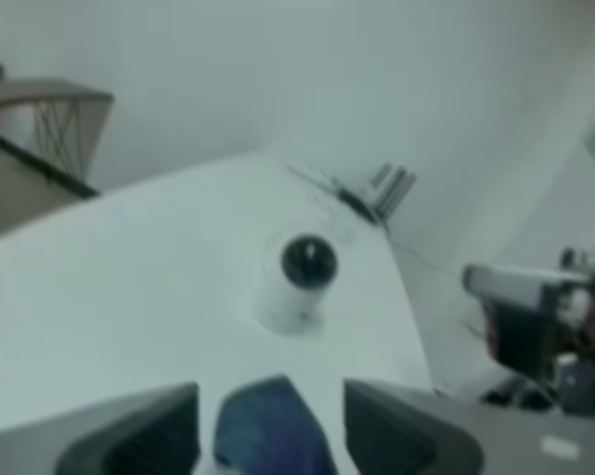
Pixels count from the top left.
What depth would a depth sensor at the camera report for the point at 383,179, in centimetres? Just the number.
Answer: 106.1
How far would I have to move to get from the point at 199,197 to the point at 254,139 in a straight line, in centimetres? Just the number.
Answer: 70.7
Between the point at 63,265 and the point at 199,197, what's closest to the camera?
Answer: point at 63,265
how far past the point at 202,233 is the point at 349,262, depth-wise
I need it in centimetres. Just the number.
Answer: 17.4
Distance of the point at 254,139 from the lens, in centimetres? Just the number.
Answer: 107.8
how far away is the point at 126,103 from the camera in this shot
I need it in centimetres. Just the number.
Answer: 103.8
